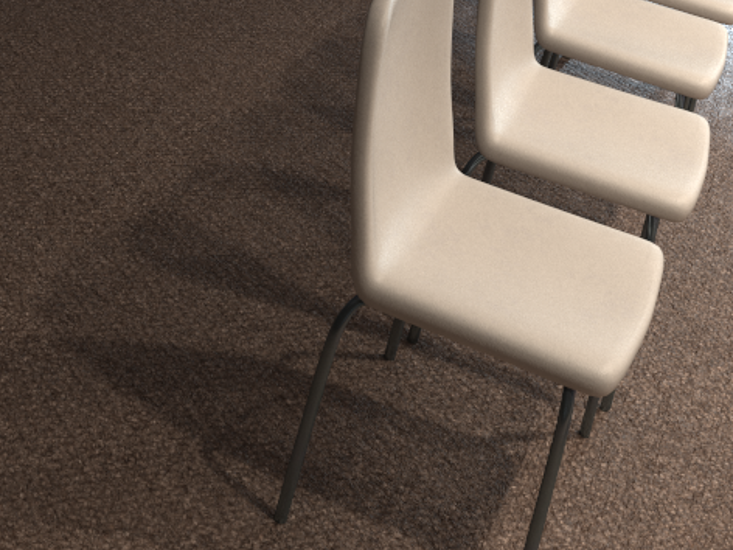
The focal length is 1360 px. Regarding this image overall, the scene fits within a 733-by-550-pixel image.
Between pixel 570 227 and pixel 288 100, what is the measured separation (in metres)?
1.41

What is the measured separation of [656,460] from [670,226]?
0.92 meters

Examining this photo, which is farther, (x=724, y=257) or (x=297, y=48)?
(x=297, y=48)

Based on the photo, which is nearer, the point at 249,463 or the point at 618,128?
the point at 249,463

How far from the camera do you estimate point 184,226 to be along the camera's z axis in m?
3.08

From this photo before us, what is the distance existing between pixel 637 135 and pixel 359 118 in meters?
0.96

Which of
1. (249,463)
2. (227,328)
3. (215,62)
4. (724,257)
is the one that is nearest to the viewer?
(249,463)

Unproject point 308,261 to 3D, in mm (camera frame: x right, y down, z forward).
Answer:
(-126, -32, 3056)

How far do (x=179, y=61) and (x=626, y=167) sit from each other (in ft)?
4.99

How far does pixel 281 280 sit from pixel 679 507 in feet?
3.07

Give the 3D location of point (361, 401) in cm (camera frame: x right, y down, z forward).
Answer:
(-1, 23, 270)

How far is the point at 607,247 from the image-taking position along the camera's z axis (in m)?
2.40

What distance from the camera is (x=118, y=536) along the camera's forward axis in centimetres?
233

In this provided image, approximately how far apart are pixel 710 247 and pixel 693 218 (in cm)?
14

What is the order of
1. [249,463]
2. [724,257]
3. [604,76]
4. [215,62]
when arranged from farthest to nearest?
[604,76], [215,62], [724,257], [249,463]

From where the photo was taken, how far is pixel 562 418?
213 centimetres

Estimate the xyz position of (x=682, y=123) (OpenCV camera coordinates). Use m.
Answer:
(0.68, -0.32, 2.89)

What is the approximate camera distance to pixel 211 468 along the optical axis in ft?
8.17

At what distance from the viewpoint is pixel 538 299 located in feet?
7.40

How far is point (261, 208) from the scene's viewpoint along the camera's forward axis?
3.20 metres

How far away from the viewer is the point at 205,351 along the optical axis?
8.99 feet

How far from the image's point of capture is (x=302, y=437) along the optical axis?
91.3 inches

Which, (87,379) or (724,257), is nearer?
(87,379)
